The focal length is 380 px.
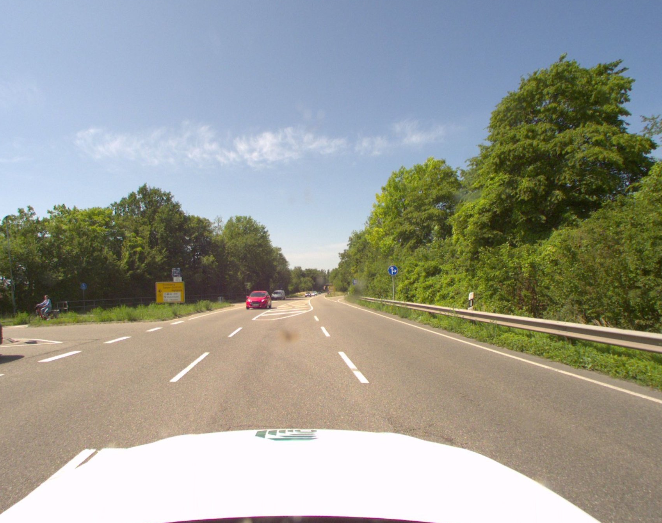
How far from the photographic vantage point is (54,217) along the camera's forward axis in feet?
122

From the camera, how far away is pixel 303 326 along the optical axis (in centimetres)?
1508

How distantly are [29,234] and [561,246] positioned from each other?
123ft

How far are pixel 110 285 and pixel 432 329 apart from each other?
33270mm

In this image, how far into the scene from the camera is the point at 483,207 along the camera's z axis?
17926 millimetres

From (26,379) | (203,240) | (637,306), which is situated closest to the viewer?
(26,379)

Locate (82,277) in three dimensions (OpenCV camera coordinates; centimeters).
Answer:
(-2519, 158, 3514)

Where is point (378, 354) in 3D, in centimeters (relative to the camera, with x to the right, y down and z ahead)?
(100, 209, 861)

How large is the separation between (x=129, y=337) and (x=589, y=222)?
50.6 ft

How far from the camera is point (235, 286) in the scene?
63.9m

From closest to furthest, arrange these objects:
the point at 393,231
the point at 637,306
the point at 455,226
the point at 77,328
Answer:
the point at 637,306 → the point at 77,328 → the point at 455,226 → the point at 393,231

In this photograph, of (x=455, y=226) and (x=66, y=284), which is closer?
(x=455, y=226)

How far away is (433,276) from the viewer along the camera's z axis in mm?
23483

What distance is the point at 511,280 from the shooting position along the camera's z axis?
14.2 metres

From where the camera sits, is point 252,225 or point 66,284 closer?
point 66,284

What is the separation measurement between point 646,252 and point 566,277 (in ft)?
6.80

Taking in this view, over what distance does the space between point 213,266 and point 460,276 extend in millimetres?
39572

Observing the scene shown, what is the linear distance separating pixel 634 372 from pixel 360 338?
6.04 meters

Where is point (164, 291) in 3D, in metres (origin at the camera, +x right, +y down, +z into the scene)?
(-11.41, 2.02, 24.49)

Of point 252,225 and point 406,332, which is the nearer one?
point 406,332

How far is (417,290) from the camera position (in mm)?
23932

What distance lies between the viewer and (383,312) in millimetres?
22824

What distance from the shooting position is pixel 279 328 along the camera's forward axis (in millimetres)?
14003
